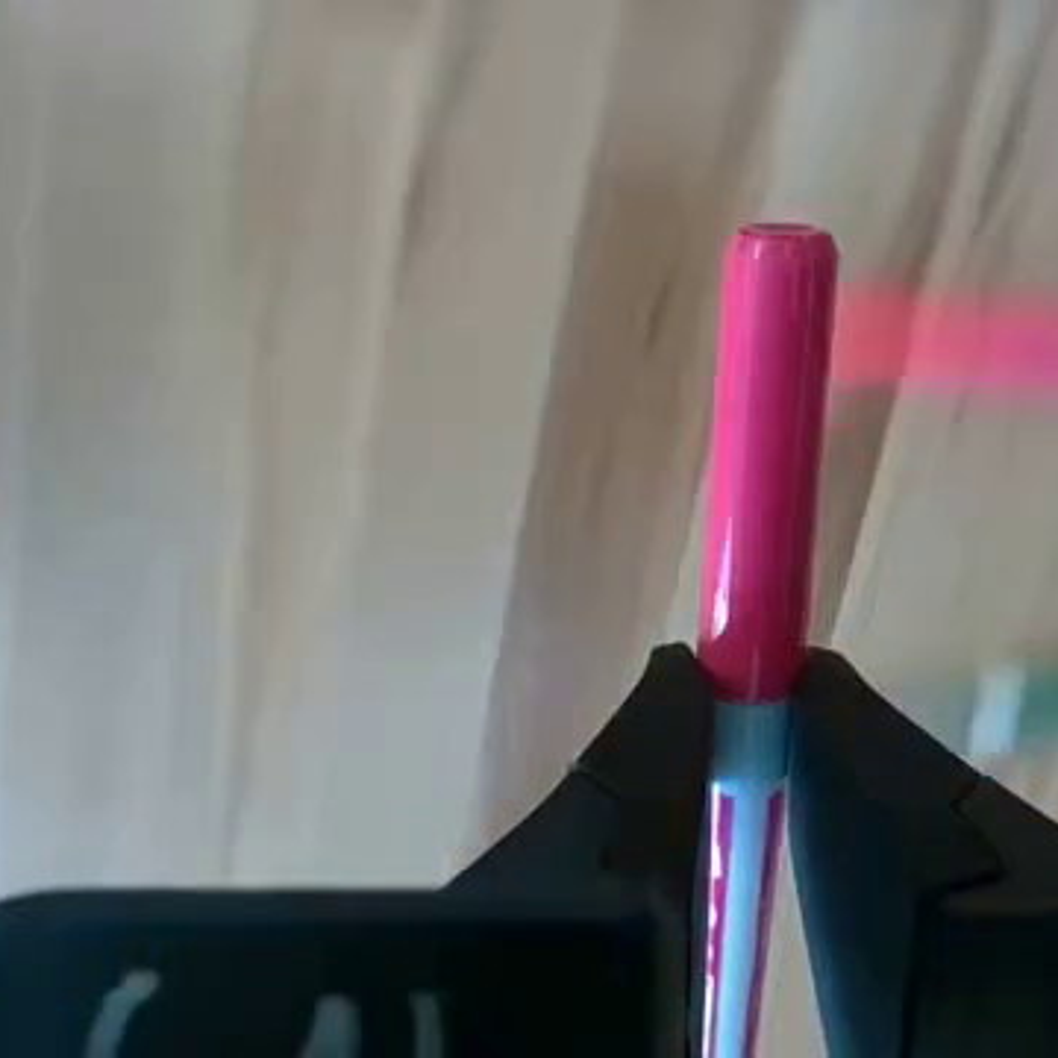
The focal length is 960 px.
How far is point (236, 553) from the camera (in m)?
0.255
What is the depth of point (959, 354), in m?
0.239
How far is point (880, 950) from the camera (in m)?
0.068
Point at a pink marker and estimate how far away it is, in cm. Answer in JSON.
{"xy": [780, 254], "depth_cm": 8.3}
